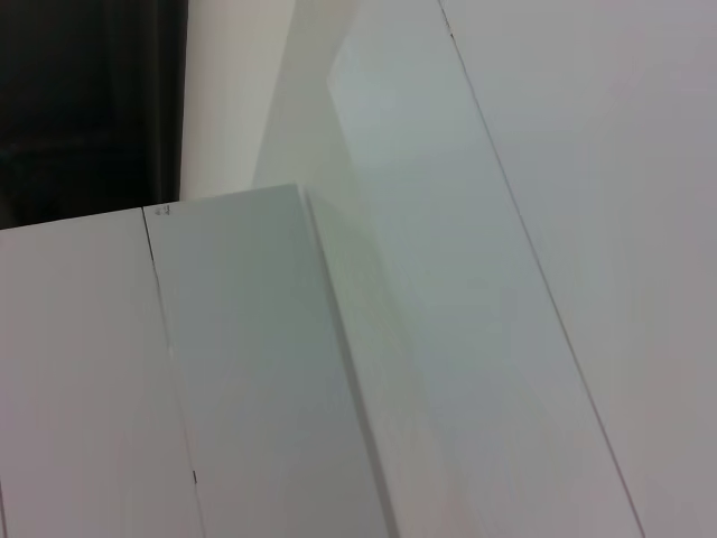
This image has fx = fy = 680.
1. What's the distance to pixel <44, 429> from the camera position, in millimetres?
Roughly 1369 millimetres.
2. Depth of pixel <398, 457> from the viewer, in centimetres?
Roughly 131.2 centimetres.
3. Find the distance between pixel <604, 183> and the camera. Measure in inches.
Roughly 25.9 inches.
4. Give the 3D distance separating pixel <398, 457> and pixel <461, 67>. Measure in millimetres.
Roughly 769 millimetres.
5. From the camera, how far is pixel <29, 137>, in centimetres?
Roughly 384.6 centimetres.
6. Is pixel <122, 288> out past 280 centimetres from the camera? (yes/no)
No.
